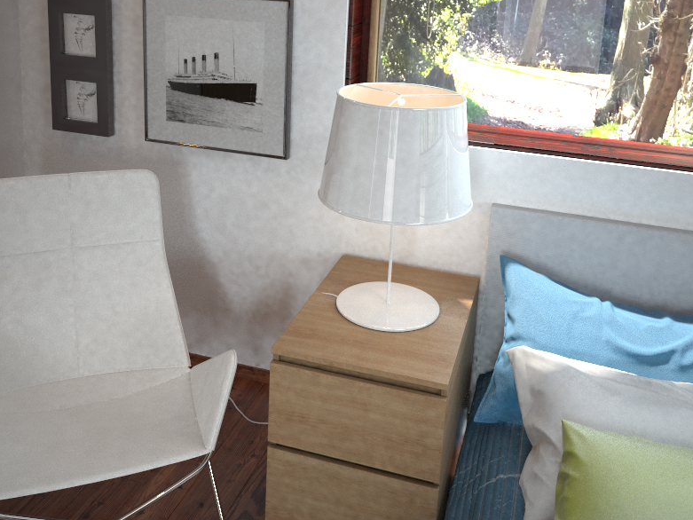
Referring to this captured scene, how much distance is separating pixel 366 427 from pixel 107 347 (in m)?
0.78

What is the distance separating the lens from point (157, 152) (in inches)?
101

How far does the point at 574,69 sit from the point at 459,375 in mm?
933

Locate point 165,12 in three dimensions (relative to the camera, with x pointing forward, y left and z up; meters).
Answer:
(2.33, 0.57, 0.77)

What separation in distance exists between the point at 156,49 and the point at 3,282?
2.73 ft

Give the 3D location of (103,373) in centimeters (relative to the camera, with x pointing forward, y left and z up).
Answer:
(224, 67, -31)

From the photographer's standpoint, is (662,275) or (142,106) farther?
(142,106)

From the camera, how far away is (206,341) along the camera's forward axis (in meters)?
2.78

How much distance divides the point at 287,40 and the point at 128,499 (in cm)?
135

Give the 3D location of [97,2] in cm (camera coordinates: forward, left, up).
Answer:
(238, 81, 82)

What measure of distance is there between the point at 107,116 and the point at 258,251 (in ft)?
2.21

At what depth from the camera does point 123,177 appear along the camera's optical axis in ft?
7.30

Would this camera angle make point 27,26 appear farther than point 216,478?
Yes

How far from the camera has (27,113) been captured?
8.73 feet

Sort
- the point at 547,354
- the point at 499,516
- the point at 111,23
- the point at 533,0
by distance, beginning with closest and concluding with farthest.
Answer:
the point at 499,516 < the point at 547,354 < the point at 533,0 < the point at 111,23

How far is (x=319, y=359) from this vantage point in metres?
1.92

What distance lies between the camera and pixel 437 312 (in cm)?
214

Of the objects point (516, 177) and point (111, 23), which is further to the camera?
point (111, 23)

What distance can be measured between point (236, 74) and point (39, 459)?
1.17 meters

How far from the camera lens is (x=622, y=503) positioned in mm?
1627

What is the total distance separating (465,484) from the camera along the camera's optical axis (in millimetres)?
1997

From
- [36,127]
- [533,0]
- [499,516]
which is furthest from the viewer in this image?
[36,127]

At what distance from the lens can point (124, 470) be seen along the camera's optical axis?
5.98ft
